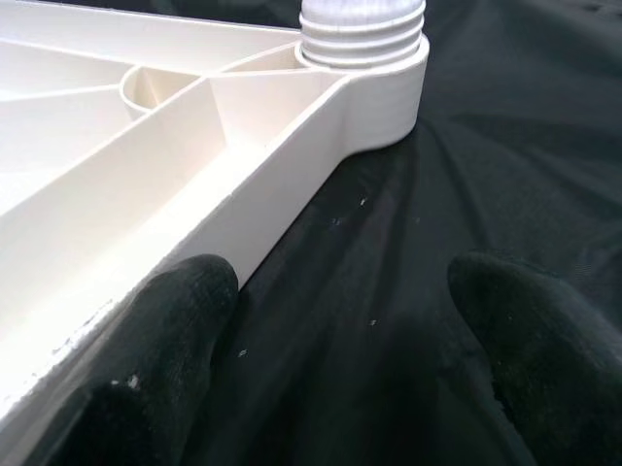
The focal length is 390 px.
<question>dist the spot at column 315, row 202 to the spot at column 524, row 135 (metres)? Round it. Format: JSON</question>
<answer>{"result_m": 0.12}</answer>
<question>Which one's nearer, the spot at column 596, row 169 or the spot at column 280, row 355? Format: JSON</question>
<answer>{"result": "spot at column 280, row 355"}</answer>
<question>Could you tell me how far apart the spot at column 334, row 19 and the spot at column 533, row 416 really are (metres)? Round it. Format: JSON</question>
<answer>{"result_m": 0.15}</answer>
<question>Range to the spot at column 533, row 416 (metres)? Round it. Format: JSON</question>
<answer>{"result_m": 0.07}</answer>
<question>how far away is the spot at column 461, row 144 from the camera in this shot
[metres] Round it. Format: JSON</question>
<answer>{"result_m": 0.20}</answer>
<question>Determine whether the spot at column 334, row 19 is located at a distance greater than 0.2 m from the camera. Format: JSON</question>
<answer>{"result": false}</answer>
